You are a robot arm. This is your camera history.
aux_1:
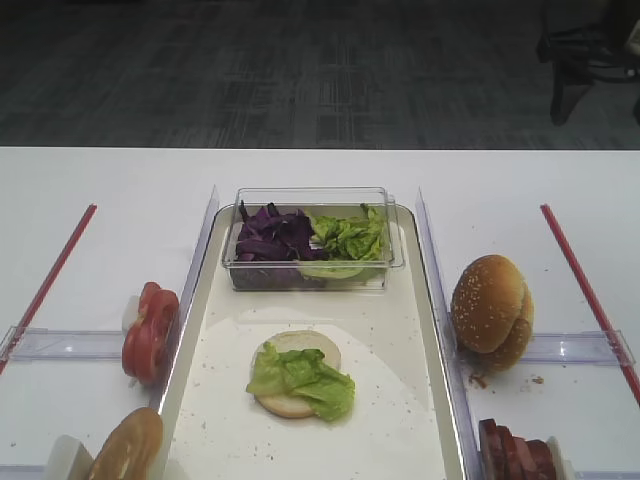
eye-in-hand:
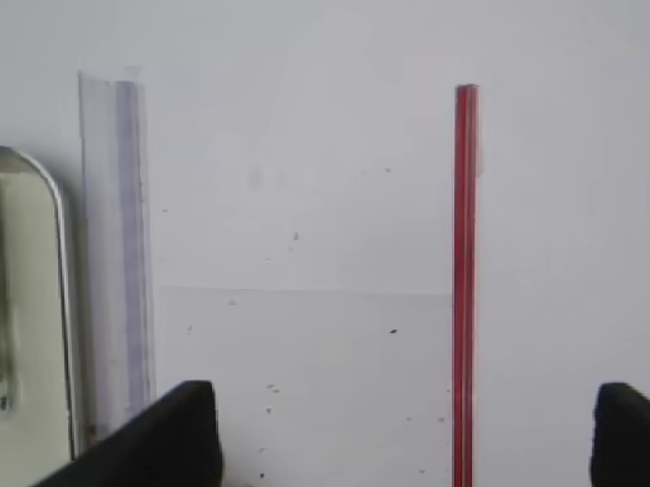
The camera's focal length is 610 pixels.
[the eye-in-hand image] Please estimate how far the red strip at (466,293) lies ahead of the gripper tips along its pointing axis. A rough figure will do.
approximately 0.18 m

